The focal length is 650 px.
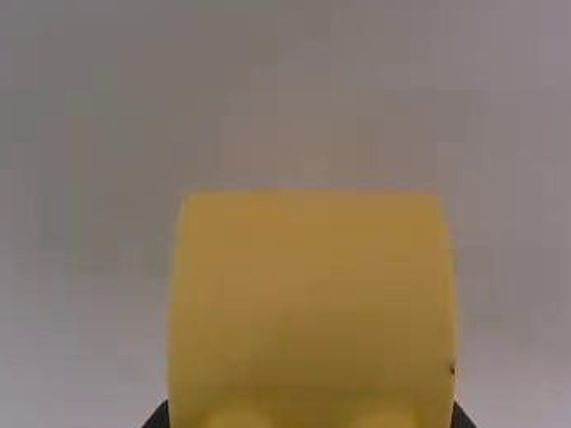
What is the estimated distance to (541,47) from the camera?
0.103 meters

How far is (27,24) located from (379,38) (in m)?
0.053

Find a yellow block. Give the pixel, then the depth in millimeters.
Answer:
(309,312), 77 millimeters

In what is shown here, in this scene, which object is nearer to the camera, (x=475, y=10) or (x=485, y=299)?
(x=475, y=10)

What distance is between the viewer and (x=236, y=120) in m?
0.105

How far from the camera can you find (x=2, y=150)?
10.4cm

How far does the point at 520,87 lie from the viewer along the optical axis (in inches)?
4.17

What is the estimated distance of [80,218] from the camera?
0.362 ft

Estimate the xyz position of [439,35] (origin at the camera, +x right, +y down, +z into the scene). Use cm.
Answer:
(2.4, -2.8, 10.1)

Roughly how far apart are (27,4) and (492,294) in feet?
0.311

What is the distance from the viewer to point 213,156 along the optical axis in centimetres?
10.7

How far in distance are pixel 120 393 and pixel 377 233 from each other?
0.071 meters

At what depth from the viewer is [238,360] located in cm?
7.6

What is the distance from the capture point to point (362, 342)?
0.251ft

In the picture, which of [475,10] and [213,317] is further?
[475,10]

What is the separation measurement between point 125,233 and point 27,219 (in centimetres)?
1.6

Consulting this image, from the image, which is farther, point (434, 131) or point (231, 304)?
point (434, 131)

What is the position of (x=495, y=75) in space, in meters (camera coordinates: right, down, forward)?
(0.034, -0.023, 0.105)
